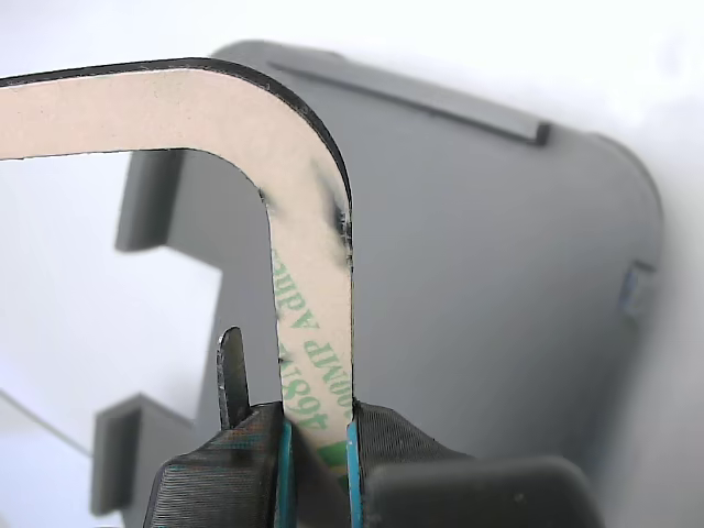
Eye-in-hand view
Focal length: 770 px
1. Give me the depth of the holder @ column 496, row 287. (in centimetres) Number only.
24.2
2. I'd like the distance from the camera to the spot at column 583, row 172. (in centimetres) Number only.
21.9
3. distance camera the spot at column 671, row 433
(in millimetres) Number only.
268
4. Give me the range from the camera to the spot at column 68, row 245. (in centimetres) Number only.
36.6
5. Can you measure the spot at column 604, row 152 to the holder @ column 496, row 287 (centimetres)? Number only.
5.7
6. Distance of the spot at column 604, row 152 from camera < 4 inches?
No.
